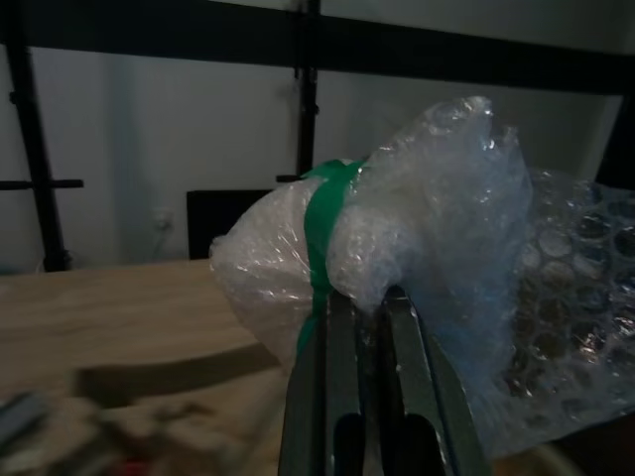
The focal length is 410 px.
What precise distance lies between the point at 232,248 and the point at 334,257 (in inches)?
2.36

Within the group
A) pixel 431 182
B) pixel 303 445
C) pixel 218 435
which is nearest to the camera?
pixel 303 445

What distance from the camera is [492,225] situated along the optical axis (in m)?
0.102

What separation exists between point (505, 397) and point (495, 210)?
2.09 inches

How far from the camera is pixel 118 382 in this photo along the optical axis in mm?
336

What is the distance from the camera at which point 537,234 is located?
11.9 cm

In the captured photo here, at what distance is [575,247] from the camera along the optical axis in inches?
4.61

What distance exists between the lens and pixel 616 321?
0.375ft

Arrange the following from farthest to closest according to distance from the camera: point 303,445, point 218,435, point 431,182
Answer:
1. point 218,435
2. point 431,182
3. point 303,445

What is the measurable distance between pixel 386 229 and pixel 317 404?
4.2cm

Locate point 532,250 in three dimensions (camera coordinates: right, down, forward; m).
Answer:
(0.062, 0.004, 0.119)

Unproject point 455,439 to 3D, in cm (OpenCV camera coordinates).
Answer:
(2.2, 3.4, 6.6)

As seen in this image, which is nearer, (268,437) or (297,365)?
(297,365)

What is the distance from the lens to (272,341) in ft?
0.400

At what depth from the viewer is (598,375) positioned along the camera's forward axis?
11.2 cm

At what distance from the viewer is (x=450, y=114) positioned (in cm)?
10.7

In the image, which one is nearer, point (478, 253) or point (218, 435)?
point (478, 253)

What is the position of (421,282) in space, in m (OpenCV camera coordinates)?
(0.024, 0.011, 0.100)

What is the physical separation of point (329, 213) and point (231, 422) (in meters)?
0.265

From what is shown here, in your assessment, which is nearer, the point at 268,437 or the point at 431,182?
the point at 431,182

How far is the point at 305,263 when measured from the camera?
0.113m

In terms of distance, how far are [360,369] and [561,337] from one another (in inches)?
2.91
